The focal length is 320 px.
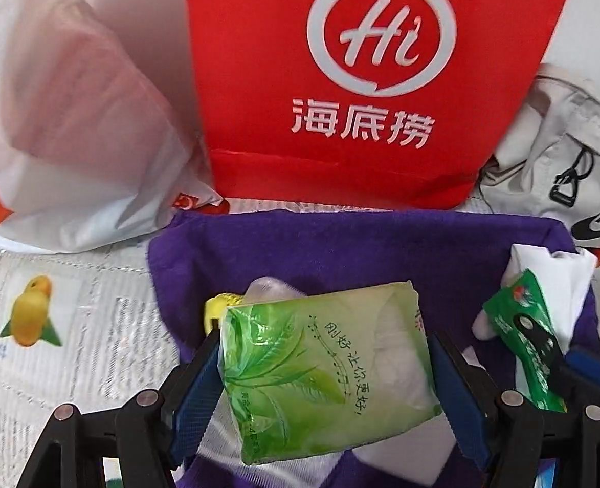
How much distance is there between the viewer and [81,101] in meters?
0.134

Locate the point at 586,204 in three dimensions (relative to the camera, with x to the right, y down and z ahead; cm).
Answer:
(28.4, -4.3, 21.5)

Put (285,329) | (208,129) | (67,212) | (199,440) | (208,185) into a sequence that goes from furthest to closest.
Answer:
(208,185) → (208,129) → (67,212) → (285,329) → (199,440)

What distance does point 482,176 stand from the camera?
294mm

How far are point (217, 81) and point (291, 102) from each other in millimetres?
51

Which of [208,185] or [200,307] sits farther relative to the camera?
[208,185]

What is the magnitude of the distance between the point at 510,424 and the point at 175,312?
168 millimetres

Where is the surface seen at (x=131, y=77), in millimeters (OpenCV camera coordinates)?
(-115, -111, 166)

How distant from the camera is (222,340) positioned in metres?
0.100

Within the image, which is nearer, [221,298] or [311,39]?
[311,39]

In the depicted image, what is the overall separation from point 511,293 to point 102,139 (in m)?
0.297

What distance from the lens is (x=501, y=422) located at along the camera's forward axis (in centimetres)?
5.9

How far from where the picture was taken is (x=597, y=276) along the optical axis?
0.838 ft

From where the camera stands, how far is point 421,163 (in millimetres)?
220

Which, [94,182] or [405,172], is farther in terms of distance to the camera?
[405,172]

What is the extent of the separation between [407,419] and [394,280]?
148 millimetres

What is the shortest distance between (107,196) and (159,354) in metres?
0.113

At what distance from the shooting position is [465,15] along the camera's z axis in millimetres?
124

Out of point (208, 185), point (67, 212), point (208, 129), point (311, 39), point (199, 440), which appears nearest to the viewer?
point (199, 440)

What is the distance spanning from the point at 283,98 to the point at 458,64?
0.113 meters

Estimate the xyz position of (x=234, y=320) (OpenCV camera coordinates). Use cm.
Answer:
(-2.2, 2.5, 10.2)

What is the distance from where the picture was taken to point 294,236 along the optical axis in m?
0.219

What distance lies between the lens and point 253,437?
84 mm
